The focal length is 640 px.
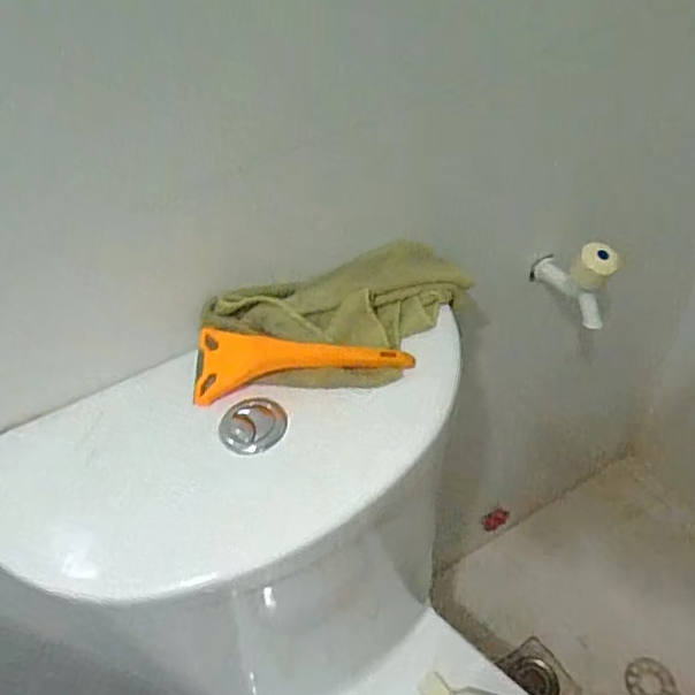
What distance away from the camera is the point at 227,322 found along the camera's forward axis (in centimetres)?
48.7

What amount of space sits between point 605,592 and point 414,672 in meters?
0.48

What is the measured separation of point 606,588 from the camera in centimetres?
103.5

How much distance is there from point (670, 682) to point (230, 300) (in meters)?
0.93

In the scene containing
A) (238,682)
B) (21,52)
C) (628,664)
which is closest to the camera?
(21,52)

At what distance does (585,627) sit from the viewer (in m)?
1.02

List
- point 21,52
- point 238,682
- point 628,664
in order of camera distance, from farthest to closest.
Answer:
point 628,664
point 238,682
point 21,52

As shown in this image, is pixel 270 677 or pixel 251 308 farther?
pixel 270 677

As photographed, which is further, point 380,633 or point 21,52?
point 380,633

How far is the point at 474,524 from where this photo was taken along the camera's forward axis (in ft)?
3.46

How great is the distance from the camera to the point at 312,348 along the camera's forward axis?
46.7 centimetres

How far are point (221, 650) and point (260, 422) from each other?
1.224 feet

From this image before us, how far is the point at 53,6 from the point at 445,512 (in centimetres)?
88.3

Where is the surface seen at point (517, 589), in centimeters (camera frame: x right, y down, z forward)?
(27.6, 39.4, 104.2)

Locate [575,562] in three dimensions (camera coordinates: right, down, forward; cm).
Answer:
(37.3, 35.1, 104.7)

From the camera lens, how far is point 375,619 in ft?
2.42

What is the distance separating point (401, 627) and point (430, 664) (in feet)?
0.16

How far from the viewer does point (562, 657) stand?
1.01m

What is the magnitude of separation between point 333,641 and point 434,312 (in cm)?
42.3

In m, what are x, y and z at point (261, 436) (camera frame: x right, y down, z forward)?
(-0.061, 0.063, 0.454)

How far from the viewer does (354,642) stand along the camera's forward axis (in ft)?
2.38

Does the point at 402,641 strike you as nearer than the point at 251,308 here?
No

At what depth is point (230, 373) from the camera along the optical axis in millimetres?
468
